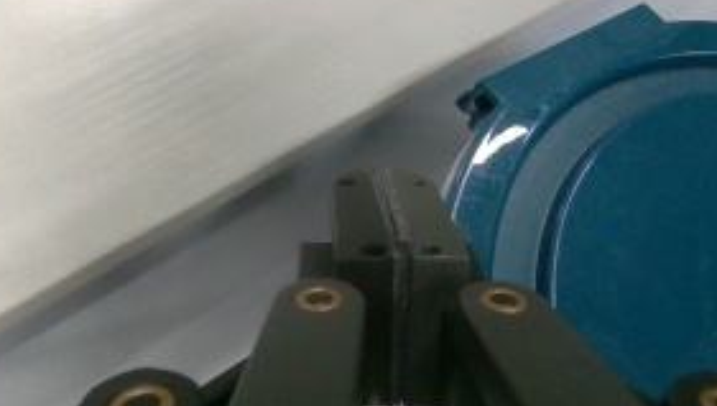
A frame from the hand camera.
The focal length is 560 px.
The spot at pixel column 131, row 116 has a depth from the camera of 16.2 cm.
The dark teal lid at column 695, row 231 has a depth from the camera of 11.5 cm.
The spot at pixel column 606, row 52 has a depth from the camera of 13.4 cm.
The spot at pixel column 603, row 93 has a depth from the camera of 12.9 cm.
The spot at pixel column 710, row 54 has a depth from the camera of 13.4 cm.
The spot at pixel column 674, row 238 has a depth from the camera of 11.4 cm.
